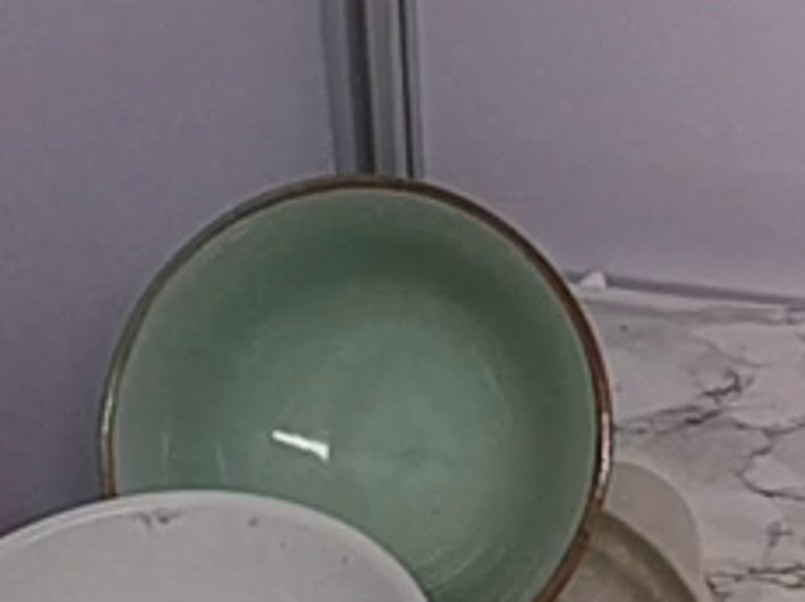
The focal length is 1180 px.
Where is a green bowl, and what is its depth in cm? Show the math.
Location: (365, 355)
Edge pixels: (157, 280), (598, 502)
Size in pixels = √((598 − 157)² + (502 − 280)²) = 494 px
True size ≈ 11.6 cm
Depth = focal length × true size ÷ size in pixels = 1180 × 11.6 ÷ 494 = 27.7 cm
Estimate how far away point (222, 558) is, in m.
0.239
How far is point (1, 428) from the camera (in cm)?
29.3
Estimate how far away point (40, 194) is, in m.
0.296
